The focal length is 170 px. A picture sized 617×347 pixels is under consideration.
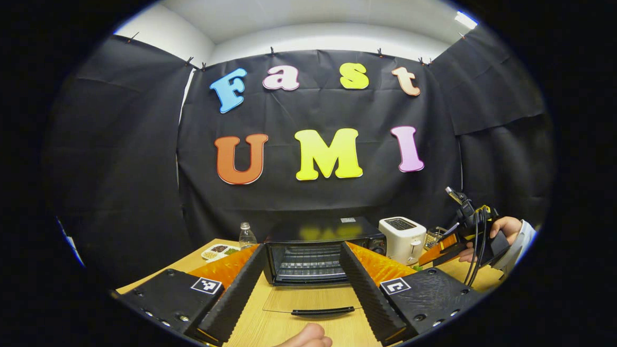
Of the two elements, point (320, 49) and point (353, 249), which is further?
point (320, 49)

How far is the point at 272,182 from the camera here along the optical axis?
2.625ft

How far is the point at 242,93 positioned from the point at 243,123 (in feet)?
0.732

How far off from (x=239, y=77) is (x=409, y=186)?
1210 mm

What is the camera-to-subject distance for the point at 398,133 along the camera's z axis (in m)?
0.799

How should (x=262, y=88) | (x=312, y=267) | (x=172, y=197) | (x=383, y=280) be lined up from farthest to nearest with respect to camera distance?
(x=262, y=88), (x=172, y=197), (x=312, y=267), (x=383, y=280)

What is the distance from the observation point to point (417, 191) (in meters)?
0.769

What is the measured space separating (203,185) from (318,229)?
66.7 cm

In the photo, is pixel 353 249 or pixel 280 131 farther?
pixel 280 131

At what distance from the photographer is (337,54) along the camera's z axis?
2.817 ft

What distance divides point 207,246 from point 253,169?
471 mm

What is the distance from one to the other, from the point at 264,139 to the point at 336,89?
51.5cm

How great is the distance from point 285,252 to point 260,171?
450mm

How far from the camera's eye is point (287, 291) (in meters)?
0.361

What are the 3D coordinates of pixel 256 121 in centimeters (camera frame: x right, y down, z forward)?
(-26.8, -30.9, 81.1)

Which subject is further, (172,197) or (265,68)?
(265,68)

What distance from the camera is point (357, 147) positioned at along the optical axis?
83.4 centimetres

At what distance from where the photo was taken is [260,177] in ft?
2.618

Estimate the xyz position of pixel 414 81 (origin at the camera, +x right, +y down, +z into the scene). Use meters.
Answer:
(0.697, -0.678, 0.780)

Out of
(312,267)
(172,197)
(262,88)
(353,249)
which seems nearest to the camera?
(353,249)

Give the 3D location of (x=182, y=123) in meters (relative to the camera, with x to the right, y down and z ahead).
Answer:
(-0.746, -0.334, 0.756)

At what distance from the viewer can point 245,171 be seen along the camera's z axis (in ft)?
2.602

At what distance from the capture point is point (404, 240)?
0.399 meters
